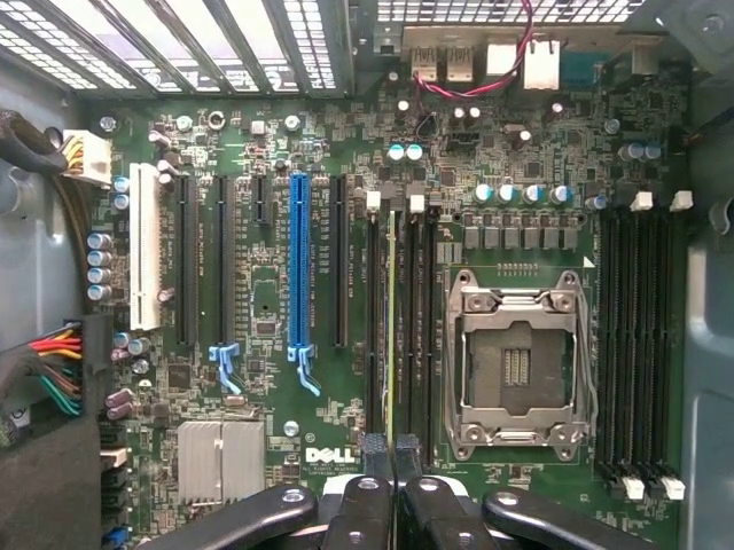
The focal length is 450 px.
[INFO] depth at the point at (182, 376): 24.8 cm
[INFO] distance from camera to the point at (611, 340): 24.1 cm
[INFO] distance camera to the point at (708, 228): 23.2 cm
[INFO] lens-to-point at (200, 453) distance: 24.1 cm
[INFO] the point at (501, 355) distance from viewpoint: 24.3 cm
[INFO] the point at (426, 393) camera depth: 24.4 cm
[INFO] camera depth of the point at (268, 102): 24.5 cm
